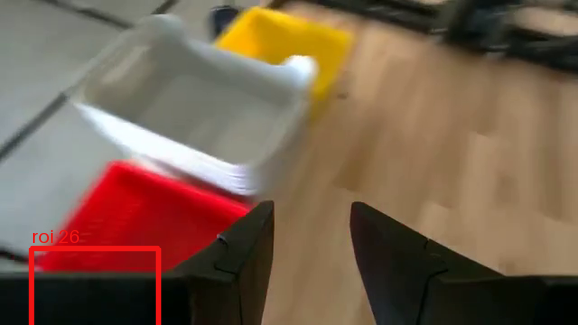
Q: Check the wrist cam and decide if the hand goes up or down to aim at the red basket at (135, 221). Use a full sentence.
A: In the camera picture, the vertical way to aim at the red basket at (135, 221) is down.
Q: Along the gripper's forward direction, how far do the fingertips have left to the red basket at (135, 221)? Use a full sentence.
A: The forward distance from the fingertips along the tool axis to the red basket at (135, 221) is 19.3cm.
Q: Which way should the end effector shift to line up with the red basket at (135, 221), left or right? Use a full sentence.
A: Measured against the claw, the red basket at (135, 221) lies left.
